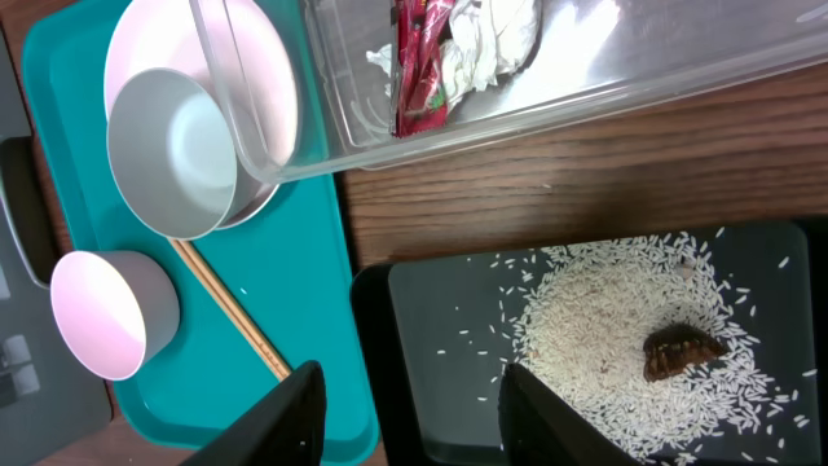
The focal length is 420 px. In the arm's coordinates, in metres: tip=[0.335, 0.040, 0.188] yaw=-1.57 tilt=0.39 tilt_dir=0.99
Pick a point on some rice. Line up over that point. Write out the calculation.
Rice: at (613, 293)
Going straight down, the gripper lands at: (508, 223)
Error right in the image ≈ 0.067 m
Error up in the image ≈ -0.038 m
Image right, in the arm's axes = (cos(yaw), sin(yaw)) = (cos(-1.57), sin(-1.57)) = (0.001, -1.000)
Image up, in the arm's axes = (-sin(yaw), cos(yaw)) = (1.000, 0.001)
Move = error right × image right + error up × image up = 0.067 × (0.001, -1.000) + (-0.038) × (1.000, 0.001) = (-0.038, -0.067) m
Goal = tip + move = (0.335, 0.040) + (-0.038, -0.067) = (0.297, -0.027) m
Length of the move = √((-0.038)² + (-0.067)²) = 0.077 m
Lined up before the move (within 0.02 m)? 0.077 ≥ 0.02, so no
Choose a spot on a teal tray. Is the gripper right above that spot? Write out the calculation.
Teal tray: at (277, 258)
Going straight down, the gripper lands at: (508, 223)
Error right in the image ≈ -0.185 m
Error up in the image ≈ -0.043 m
Image right, in the arm's axes = (cos(yaw), sin(yaw)) = (cos(-1.57), sin(-1.57)) = (0.001, -1.000)
Image up, in the arm's axes = (-sin(yaw), cos(yaw)) = (1.000, 0.001)
Move = error right × image right + error up × image up = -0.185 × (0.001, -1.000) + (-0.043) × (1.000, 0.001) = (-0.043, 0.185) m
Goal = tip + move = (0.335, 0.040) + (-0.043, 0.185) = (0.292, 0.225) m
Length of the move = √((-0.043)² + 0.185²) = 0.190 m
Lined up (within 0.02 m)? 0.190 ≥ 0.02, so no
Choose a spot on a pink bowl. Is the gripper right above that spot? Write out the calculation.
Pink bowl: at (117, 311)
Going straight down, the gripper lands at: (508, 223)
Error right in the image ≈ -0.373 m
Error up in the image ≈ -0.115 m
Image right, in the arm's axes = (cos(yaw), sin(yaw)) = (cos(-1.57), sin(-1.57)) = (0.001, -1.000)
Image up, in the arm's axes = (-sin(yaw), cos(yaw)) = (1.000, 0.001)
Move = error right × image right + error up × image up = -0.373 × (0.001, -1.000) + (-0.115) × (1.000, 0.001) = (-0.115, 0.373) m
Goal = tip + move = (0.335, 0.040) + (-0.115, 0.373) = (0.220, 0.413) m
Length of the move = √((-0.115)² + 0.373²) = 0.390 m
Lined up (within 0.02 m)? 0.390 ≥ 0.02, so no
